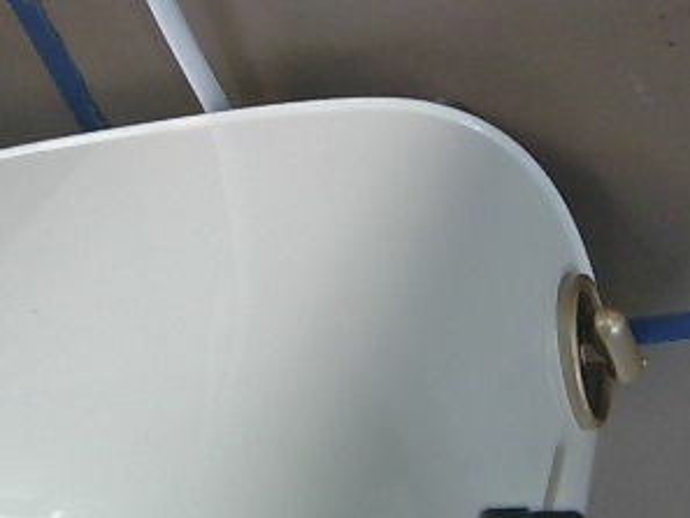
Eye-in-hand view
The spot at pixel x=412, y=98: less than 20 centimeters from camera?
(A) No
(B) Yes
Answer:
(A)
Let me know the depth of the spot at pixel x=77, y=488.
(A) 13.2 centimeters
(B) 9.3 centimeters
(C) 18.5 centimeters
(D) 26.1 centimeters
Answer:
(C)
Guess how far the spot at pixel x=66, y=289 is from the lens.
(A) 3.7 centimeters
(B) 12.8 centimeters
(C) 23.8 centimeters
(D) 6.9 centimeters
Answer:
(C)
Tell me the distance from the viewpoint to the spot at pixel x=154, y=326.
(A) 11.7 centimeters
(B) 6.4 centimeters
(C) 3.5 centimeters
(D) 21.4 centimeters
Answer:
(D)
How far does the camera sit from the spot at pixel x=319, y=47?
(A) 29.0 centimeters
(B) 8.4 centimeters
(C) 15.6 centimeters
(D) 4.5 centimeters
Answer:
(A)
